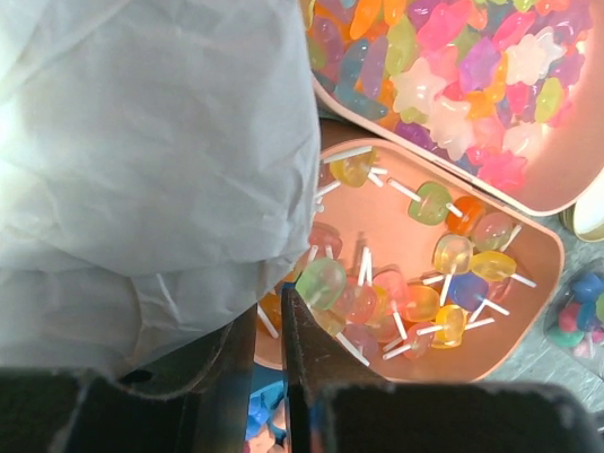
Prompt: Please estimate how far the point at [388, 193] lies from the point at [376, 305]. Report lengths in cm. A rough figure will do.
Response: 6 centimeters

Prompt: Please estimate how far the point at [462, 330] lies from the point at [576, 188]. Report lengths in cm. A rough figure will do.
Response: 10 centimeters

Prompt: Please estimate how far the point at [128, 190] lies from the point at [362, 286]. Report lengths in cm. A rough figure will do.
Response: 16 centimeters

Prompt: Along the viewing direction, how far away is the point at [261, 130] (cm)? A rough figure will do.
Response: 9 centimeters

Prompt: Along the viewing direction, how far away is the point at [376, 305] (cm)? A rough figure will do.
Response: 23 centimeters

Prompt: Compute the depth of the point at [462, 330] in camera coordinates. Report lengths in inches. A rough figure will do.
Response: 10 inches

